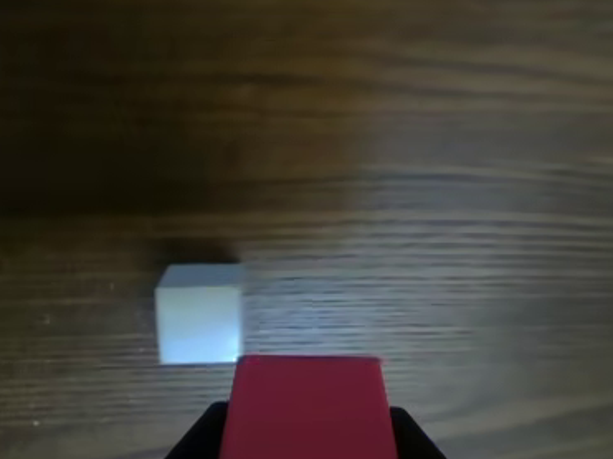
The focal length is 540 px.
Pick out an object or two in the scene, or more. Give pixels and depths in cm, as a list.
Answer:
- white cube [199,314]: 15.9 cm
- red cube [309,438]: 7.8 cm

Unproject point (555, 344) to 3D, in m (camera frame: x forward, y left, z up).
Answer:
(0.210, -0.098, -0.045)

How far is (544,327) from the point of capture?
20.8cm

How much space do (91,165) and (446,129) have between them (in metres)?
0.12

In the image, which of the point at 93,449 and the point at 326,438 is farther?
the point at 93,449

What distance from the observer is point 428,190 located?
193mm

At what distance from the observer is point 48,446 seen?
197 millimetres

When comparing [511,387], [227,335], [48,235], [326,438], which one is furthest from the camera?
[511,387]

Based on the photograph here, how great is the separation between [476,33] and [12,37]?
0.15 metres

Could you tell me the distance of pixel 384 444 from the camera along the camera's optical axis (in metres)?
0.08

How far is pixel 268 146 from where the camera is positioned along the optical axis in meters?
0.18

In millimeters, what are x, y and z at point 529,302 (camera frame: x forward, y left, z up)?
(205, -86, -28)

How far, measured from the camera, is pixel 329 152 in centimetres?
18.6

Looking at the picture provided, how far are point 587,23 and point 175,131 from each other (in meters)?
0.15

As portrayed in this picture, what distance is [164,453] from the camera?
0.08 metres

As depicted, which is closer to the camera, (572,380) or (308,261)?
(308,261)

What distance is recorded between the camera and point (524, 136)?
19.2 centimetres

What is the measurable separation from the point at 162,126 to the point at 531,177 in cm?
13.2
